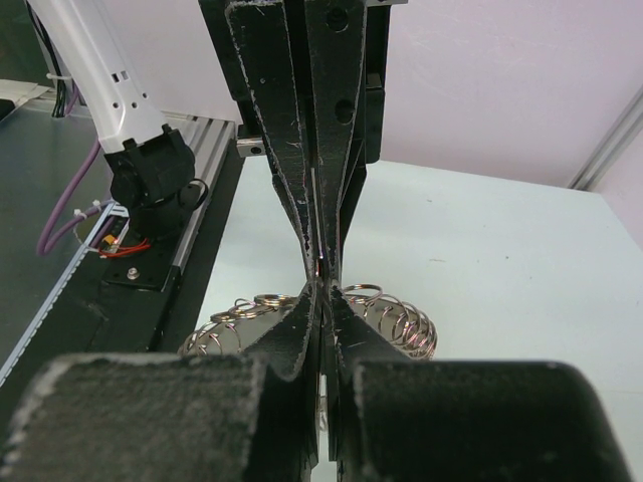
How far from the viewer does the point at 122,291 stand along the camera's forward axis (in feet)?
1.512

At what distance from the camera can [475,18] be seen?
0.619 metres

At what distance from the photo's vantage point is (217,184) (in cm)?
63.7

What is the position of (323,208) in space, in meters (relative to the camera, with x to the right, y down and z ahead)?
(-0.001, -0.015, 0.169)

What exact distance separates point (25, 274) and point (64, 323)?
97 mm

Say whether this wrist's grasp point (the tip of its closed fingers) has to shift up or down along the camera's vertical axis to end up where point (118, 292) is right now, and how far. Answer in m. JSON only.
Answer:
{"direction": "down", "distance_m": 0.041}

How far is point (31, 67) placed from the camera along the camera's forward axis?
740 mm

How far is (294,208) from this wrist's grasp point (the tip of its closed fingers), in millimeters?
42

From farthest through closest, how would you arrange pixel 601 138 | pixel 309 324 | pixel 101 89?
pixel 601 138, pixel 101 89, pixel 309 324

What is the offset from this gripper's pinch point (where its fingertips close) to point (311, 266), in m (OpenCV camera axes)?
(-0.005, -0.007, 0.024)

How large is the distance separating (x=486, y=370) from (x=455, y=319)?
1.675ft

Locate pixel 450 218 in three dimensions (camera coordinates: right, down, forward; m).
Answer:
(0.209, -0.042, 0.656)

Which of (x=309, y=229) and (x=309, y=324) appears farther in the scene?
(x=309, y=229)

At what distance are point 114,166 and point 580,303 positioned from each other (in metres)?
0.640

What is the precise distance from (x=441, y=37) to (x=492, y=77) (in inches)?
4.74

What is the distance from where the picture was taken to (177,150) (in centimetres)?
45.0

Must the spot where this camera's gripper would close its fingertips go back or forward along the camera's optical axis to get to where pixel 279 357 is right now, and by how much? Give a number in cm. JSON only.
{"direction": "back", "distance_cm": 7.2}

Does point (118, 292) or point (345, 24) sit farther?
point (118, 292)

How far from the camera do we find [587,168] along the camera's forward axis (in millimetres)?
792

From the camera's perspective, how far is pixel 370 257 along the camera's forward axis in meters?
0.567

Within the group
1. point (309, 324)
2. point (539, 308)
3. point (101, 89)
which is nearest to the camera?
point (309, 324)

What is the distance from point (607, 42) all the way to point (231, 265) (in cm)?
69.5

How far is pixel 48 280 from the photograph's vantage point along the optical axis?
0.460m

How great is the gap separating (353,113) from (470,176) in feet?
2.165

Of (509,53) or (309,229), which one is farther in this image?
(509,53)

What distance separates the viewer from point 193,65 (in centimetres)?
69.3

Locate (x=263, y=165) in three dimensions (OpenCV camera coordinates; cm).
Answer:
(-10.8, -13.6, 68.3)
